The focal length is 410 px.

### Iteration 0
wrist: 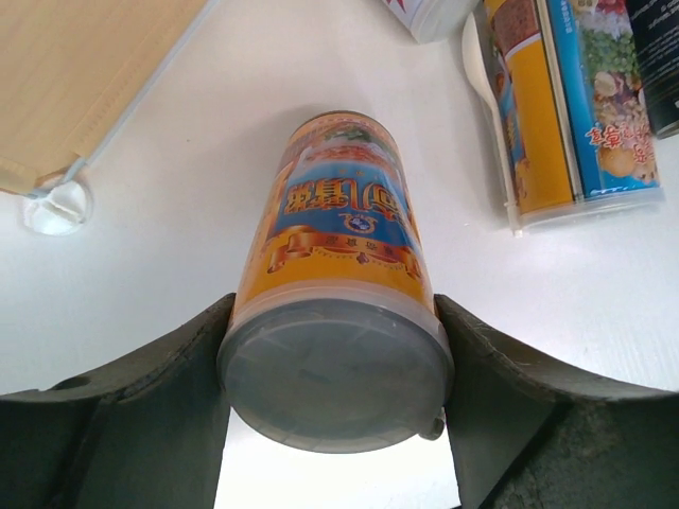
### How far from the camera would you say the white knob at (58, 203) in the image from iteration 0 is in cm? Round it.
22


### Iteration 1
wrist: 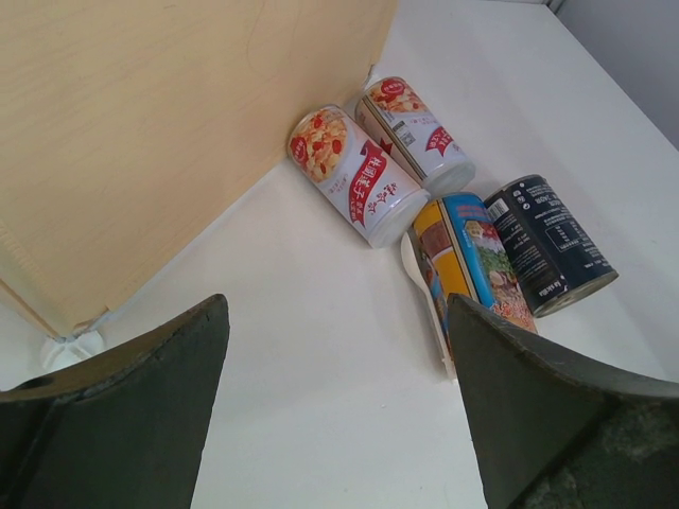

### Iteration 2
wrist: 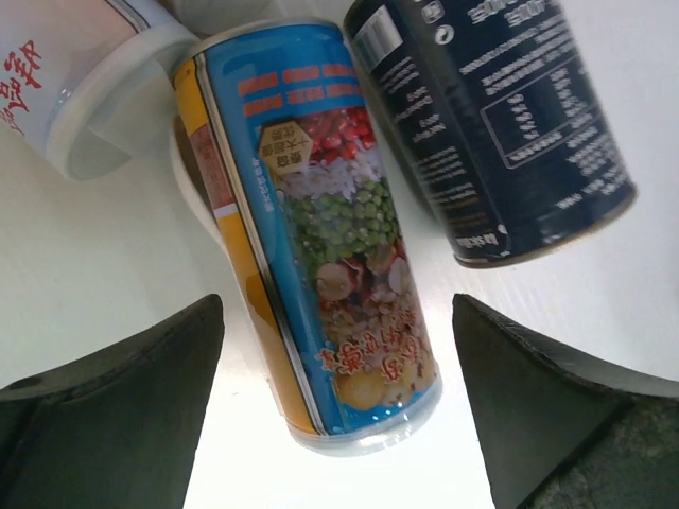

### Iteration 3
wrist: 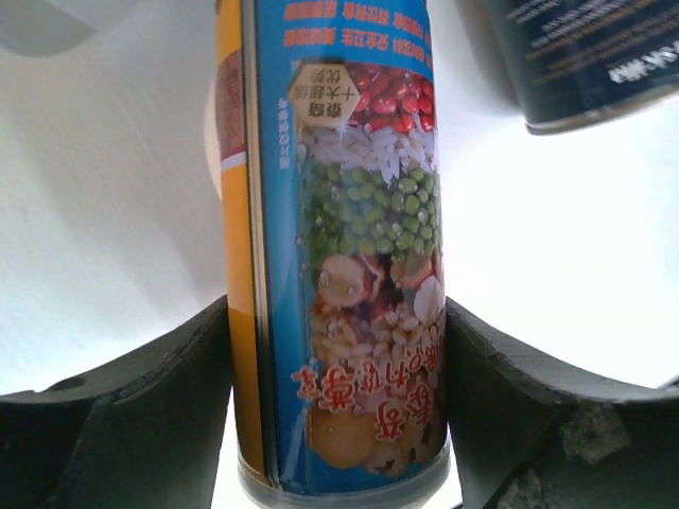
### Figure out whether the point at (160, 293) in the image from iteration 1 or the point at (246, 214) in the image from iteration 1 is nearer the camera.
point at (160, 293) in the image from iteration 1

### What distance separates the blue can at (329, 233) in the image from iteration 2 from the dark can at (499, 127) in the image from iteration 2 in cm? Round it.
7

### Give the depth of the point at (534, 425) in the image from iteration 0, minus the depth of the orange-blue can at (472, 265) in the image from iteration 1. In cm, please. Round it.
-24

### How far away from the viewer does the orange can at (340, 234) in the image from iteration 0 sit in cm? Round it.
12

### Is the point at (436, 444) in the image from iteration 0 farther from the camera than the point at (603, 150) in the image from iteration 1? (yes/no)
no

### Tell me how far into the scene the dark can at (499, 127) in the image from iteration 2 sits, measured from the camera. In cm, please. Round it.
13

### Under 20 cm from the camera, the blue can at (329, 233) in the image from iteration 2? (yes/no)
yes

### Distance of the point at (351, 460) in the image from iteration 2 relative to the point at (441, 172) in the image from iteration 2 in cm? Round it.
15

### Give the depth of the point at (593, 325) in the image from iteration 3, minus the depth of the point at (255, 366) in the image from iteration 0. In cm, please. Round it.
11

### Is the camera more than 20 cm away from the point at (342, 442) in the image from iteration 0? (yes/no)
no

